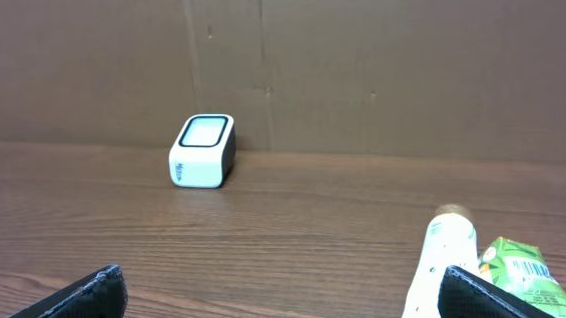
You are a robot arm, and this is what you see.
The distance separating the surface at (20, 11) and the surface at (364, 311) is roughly 86.0 cm.
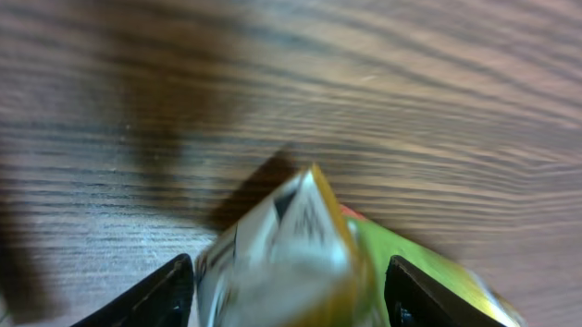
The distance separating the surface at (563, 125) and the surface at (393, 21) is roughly 11.3 cm.
